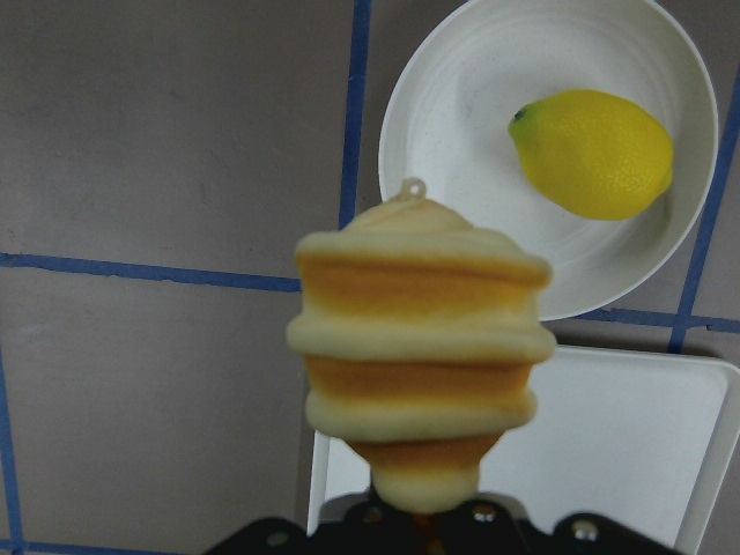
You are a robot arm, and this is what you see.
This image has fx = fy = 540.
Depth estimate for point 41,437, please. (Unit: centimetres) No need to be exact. 40
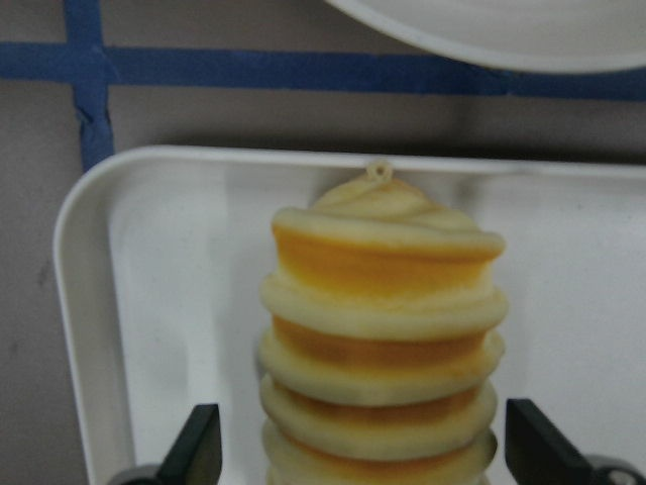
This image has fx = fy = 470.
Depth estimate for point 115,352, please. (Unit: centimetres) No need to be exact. 16
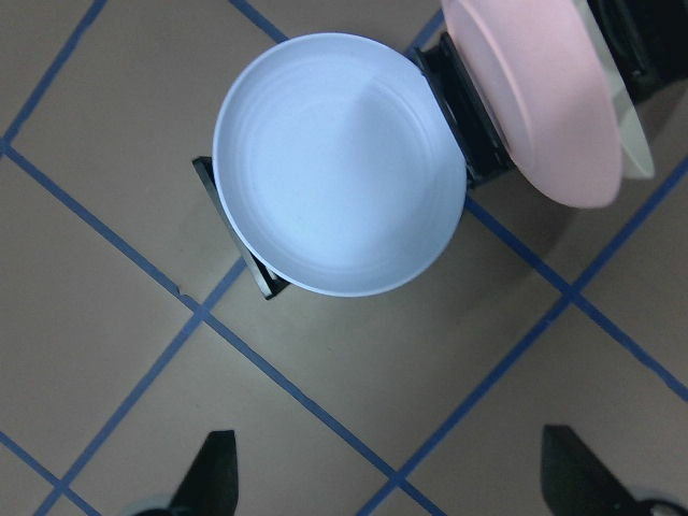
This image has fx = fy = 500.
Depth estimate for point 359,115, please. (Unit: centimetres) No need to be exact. 40
